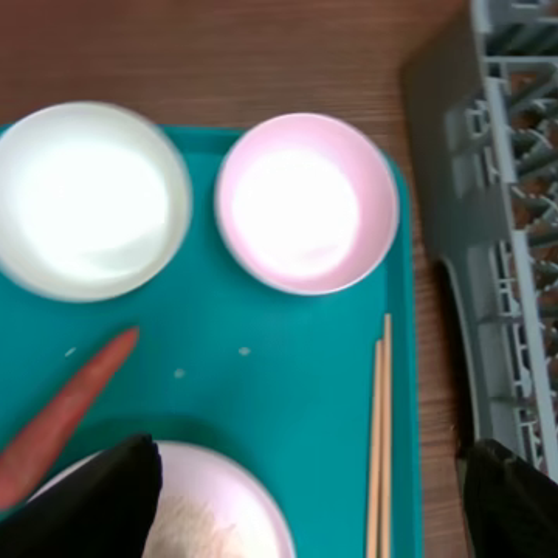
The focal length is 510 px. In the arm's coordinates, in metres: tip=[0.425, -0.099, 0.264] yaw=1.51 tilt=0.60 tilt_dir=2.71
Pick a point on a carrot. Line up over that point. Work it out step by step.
Carrot: at (19, 470)
Where the gripper would land: (221, 363)
Gap right in the picture: about -0.117 m
Gap up in the picture: about -0.060 m
Picture right, in the arm's axes = (cos(yaw), sin(yaw)) = (cos(1.51), sin(1.51)) = (0.061, 0.998)
Picture up, in the arm's axes = (-sin(yaw), cos(yaw)) = (-0.998, 0.061)
Move = gap right * picture right + gap up * picture up = -0.117 * (0.061, 0.998) + (-0.060) * (-0.998, 0.061) = (0.053, -0.120) m
New position = tip + move = (0.425, -0.099) + (0.053, -0.120) = (0.478, -0.219) m
Distance to move = sqrt(0.053^2 + (-0.120)^2) = 0.131 m
Lined up before moving (within 0.02 m)? 0.131 >= 0.02, so no
